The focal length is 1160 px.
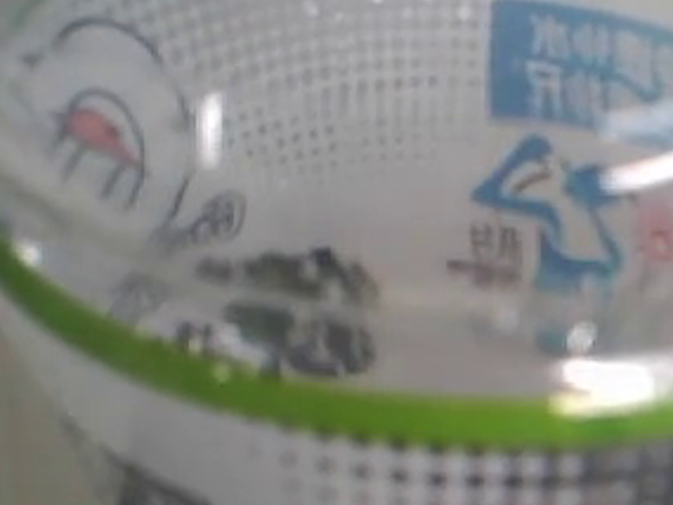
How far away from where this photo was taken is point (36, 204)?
272 millimetres

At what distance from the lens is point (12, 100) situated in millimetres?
293

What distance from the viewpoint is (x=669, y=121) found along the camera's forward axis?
29.8 cm

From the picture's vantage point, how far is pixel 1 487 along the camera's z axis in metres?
0.22

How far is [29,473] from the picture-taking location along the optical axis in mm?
220
